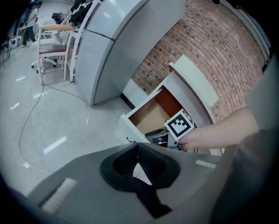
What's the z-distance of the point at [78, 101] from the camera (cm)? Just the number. 62.6
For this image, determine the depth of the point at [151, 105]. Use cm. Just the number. 40.3
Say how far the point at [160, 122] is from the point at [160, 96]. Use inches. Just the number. 6.3
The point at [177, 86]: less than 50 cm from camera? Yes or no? yes
